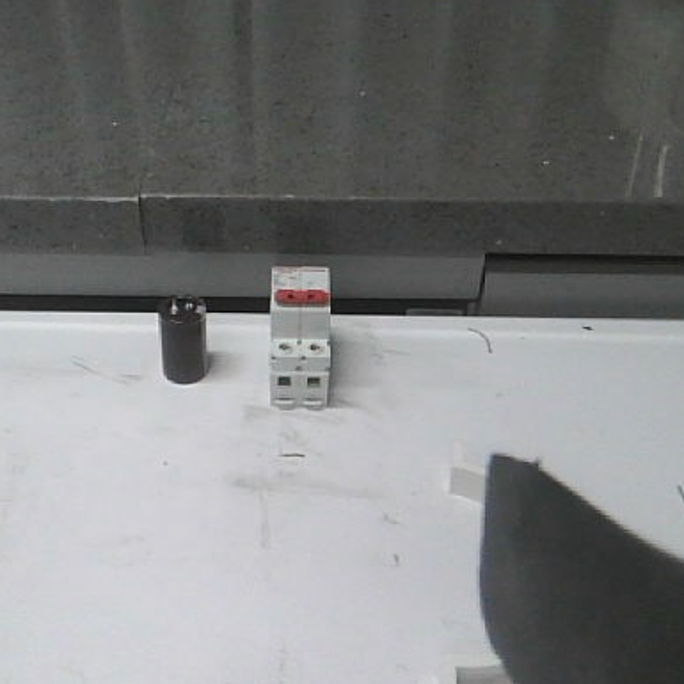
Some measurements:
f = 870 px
Query: A cursor meant for the black cylinder seen at x=183, y=311 was placed on the breaker by mistake. Which direction, as seen in this photo, corrects it: right or left?
Result: left
Query: Would a hand coming straight in from the left edge of the frame pass the black cylinder seen at x=183, y=311's horizontal position before reaching the breaker's?
Result: yes
